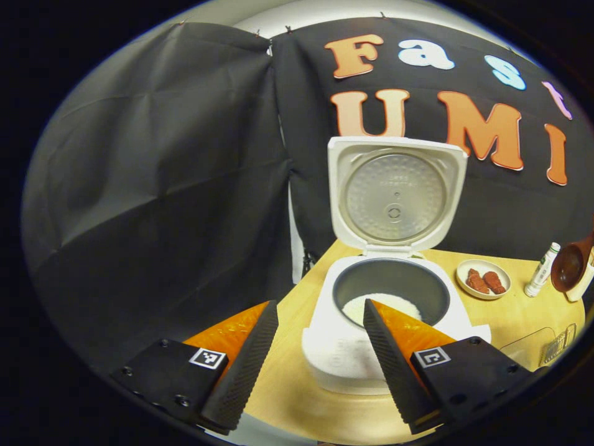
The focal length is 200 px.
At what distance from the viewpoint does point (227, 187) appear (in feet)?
2.32

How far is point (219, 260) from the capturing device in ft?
2.40

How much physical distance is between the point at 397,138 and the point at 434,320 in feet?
1.09

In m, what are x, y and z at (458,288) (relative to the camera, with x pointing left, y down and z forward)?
(-0.453, 0.211, 0.401)

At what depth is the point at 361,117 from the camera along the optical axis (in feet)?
2.22

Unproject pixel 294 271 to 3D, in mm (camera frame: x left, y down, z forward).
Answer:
(21, 374, 1311)

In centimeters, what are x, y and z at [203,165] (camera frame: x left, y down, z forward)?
(31.7, -21.7, 59.2)

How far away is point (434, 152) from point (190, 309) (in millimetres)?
880

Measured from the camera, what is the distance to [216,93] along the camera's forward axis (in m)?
0.53

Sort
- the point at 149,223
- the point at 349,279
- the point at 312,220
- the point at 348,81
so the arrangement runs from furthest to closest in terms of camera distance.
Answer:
1. the point at 312,220
2. the point at 348,81
3. the point at 149,223
4. the point at 349,279

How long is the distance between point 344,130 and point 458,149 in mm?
620

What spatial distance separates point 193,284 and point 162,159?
1.602 ft

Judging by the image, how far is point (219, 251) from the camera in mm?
725

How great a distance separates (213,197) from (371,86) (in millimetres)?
782

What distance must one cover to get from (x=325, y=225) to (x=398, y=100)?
0.76 metres

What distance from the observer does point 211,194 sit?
0.65 metres

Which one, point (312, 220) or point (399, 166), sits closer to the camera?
point (399, 166)

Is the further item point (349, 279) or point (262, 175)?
point (262, 175)

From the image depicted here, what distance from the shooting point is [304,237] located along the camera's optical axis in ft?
3.67

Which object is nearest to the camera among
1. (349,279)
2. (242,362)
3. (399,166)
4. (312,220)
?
(242,362)

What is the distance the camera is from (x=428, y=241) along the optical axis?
33.5 centimetres

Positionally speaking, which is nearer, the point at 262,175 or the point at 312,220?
the point at 262,175

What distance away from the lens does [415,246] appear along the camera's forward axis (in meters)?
0.35
